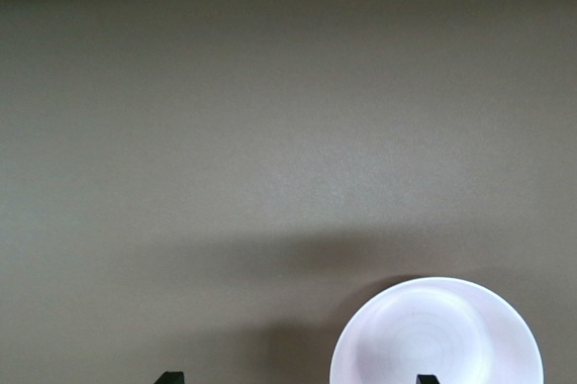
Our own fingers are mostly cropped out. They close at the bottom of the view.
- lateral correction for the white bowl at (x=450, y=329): right
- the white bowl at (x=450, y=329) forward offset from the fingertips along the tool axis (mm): 99
